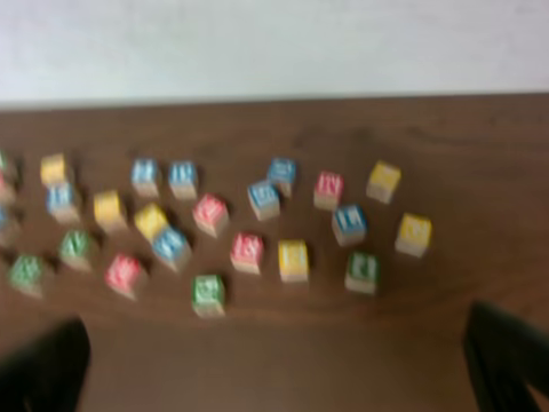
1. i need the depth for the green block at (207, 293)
39 centimeters.
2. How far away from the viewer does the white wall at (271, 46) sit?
50 centimeters.
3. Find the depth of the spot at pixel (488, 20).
46 centimeters.
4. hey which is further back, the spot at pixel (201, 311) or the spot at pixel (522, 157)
The spot at pixel (522, 157).
